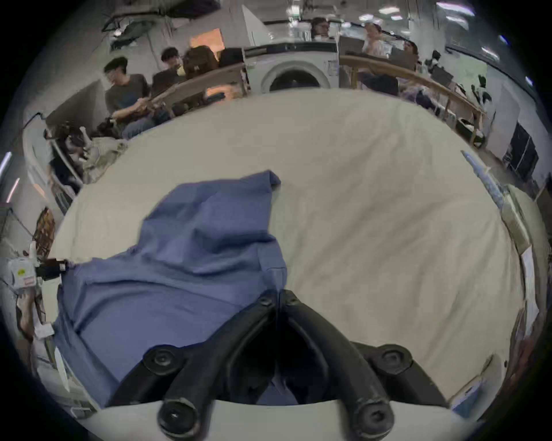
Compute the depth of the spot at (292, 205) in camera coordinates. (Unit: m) 0.231
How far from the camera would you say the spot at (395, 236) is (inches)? 7.1
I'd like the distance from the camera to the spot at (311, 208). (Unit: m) 0.226
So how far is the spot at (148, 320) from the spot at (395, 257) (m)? 0.339
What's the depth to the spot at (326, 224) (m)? 0.207
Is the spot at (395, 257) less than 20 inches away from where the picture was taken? Yes.
